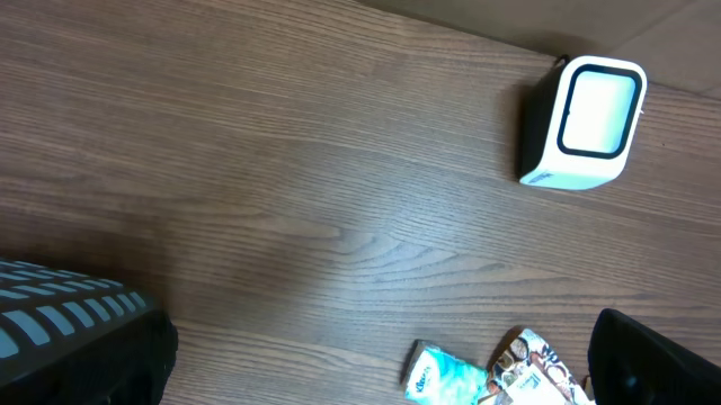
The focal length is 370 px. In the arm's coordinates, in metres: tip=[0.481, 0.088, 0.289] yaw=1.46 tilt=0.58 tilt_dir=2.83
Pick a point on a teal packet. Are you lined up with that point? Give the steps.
Teal packet: pixel (444, 381)
Going straight down, the gripper lands at: (324, 265)
Gap right in the image: about 0.120 m
Gap up in the image: about -0.112 m
Image right, in the arm's axes = (cos(yaw), sin(yaw)) = (cos(1.46), sin(1.46)) = (0.111, 0.994)
Image up, in the arm's axes = (-sin(yaw), cos(yaw)) = (-0.994, 0.111)
Move = gap right * image right + gap up * image up = 0.120 * (0.111, 0.994) + (-0.112) * (-0.994, 0.111) = (0.125, 0.107) m
Goal = tip + move = (0.481, 0.088) + (0.125, 0.107) = (0.606, 0.195) m
Distance to move = sqrt(0.125^2 + 0.107^2) = 0.165 m
Lined up (within 0.02 m)? 0.165 >= 0.02, so no
